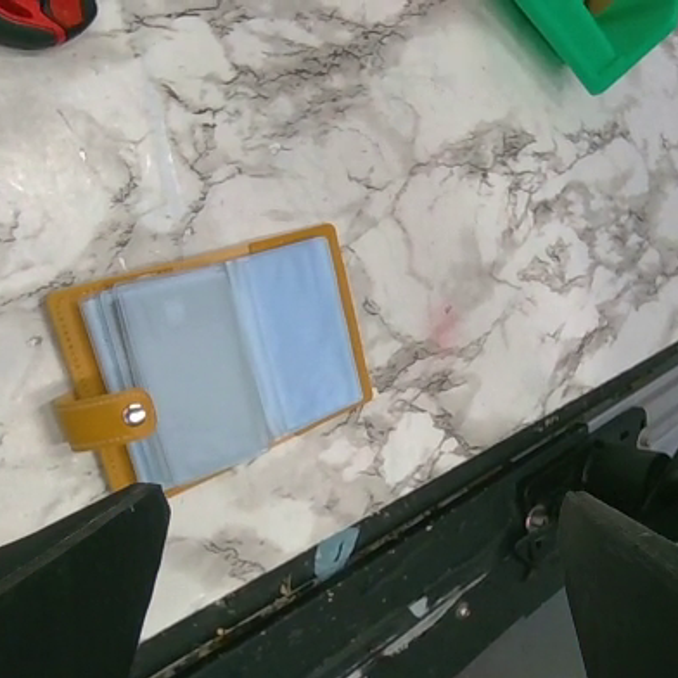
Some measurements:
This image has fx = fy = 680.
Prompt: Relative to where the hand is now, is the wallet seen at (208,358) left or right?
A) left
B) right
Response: A)

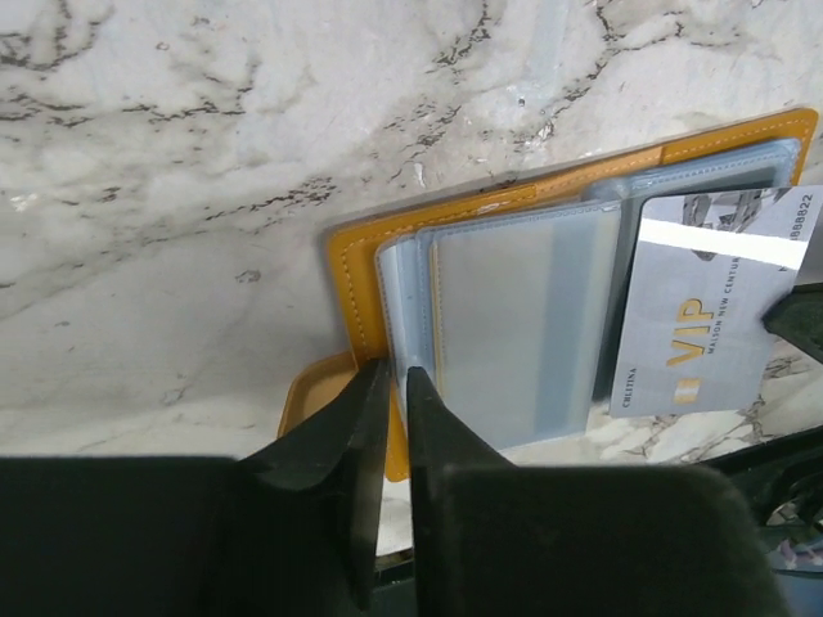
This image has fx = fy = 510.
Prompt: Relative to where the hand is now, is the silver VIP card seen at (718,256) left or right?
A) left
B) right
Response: B)

